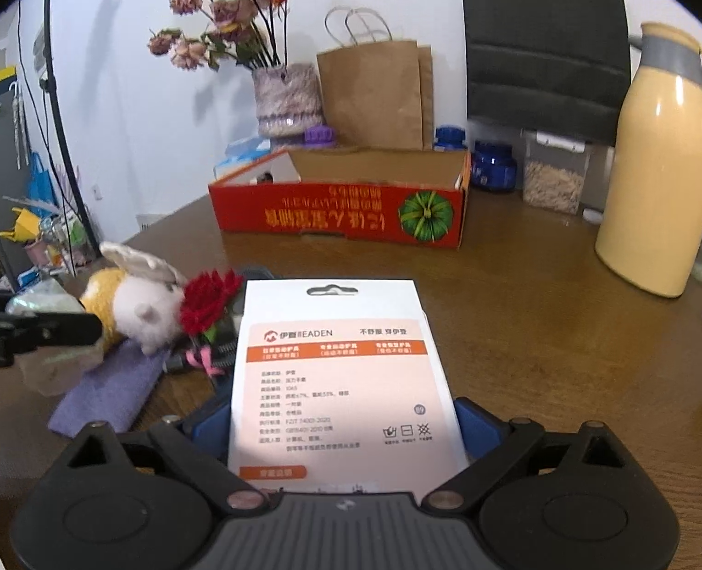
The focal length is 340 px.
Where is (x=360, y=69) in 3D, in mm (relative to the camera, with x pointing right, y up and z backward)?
(17, 384, -516)

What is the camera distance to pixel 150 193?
108.5 cm

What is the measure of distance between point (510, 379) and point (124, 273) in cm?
32.2

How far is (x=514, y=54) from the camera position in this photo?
362mm

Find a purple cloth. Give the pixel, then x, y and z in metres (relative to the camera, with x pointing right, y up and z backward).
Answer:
(108, 392), at (-0.190, -0.079, -0.206)

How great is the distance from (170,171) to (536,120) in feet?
3.431

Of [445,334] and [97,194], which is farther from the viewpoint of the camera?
[97,194]

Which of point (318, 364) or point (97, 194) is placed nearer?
point (318, 364)

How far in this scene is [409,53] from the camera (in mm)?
469

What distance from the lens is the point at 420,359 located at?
14.0cm

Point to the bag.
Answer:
(43, 302)

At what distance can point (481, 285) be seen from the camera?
0.988 feet

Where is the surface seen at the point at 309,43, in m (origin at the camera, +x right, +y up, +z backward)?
(-0.083, 0.512, -0.581)

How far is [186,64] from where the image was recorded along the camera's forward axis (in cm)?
48.4

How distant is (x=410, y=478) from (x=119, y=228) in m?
1.716

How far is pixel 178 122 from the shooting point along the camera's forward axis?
84.8 cm

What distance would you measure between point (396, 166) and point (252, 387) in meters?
0.494

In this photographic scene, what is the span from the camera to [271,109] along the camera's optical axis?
0.569 meters

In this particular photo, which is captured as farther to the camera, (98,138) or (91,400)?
(98,138)
